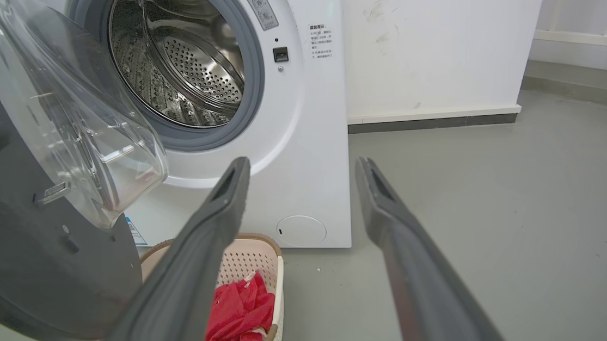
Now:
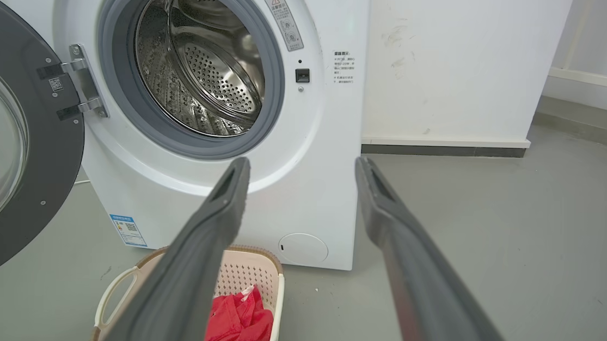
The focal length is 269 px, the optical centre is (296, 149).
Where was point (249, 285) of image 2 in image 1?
[251, 272]
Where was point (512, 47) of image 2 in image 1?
[495, 11]
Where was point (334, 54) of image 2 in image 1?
[310, 28]
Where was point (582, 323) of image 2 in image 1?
[581, 278]
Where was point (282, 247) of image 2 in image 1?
[280, 231]
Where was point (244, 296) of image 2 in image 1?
[246, 283]
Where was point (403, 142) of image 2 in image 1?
[394, 118]
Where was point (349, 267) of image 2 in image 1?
[349, 244]
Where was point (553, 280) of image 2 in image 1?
[550, 239]
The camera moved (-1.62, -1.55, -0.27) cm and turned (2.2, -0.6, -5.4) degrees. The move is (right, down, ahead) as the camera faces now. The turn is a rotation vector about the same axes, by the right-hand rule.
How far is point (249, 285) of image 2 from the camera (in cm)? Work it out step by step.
In image 1: (251, 272)
Lens distortion: small
With the camera's turn undone = (251, 272) rotated by (-2.2, 0.6, 5.4) degrees = (241, 280)
Parallax in x = 241 - 249 = -8 px, too small to triangulate
Estimated depth ≈ 58.6 cm
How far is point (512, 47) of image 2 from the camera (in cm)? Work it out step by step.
In image 1: (495, 11)
Lens distortion: small
With the camera's turn undone = (495, 11) rotated by (-2.2, 0.6, 5.4) degrees = (507, 42)
Parallax in x = 507 - 512 = -5 px, too small to triangulate
Estimated depth ≈ 85.6 cm
